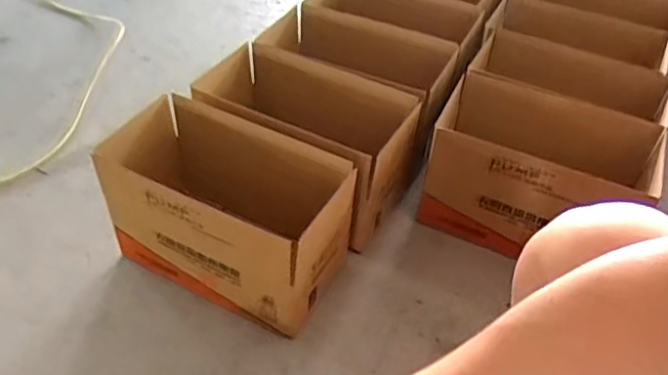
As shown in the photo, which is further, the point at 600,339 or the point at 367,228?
the point at 367,228

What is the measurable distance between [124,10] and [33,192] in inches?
21.57

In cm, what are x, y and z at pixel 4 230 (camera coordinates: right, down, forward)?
(-55.2, 7.3, 101.3)

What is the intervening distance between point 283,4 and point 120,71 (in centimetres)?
46.3

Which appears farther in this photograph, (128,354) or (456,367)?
(128,354)

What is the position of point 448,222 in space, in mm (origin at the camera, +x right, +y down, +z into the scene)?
(196, 59, 1032)

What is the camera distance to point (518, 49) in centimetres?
112.6

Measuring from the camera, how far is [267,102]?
114.4 cm

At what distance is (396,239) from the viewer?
1.035 m

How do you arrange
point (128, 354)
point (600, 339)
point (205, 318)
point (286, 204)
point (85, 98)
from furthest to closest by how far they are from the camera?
point (85, 98), point (286, 204), point (205, 318), point (128, 354), point (600, 339)

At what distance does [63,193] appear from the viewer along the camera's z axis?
42.34 inches

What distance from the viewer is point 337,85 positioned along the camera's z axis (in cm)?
102.2

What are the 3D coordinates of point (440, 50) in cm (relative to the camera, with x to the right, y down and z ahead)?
(19.4, -24.9, 109.6)

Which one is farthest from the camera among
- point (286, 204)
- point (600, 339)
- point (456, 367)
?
point (286, 204)

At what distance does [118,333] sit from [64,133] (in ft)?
1.704

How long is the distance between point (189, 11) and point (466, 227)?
0.858 meters

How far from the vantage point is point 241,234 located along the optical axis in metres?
0.792

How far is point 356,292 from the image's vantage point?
947 mm

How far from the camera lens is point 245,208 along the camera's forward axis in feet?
3.499

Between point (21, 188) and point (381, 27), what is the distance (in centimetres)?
70.4

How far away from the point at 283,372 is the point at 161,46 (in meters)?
0.883

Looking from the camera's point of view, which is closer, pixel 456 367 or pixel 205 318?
pixel 456 367

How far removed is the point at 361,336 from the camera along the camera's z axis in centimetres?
90.4
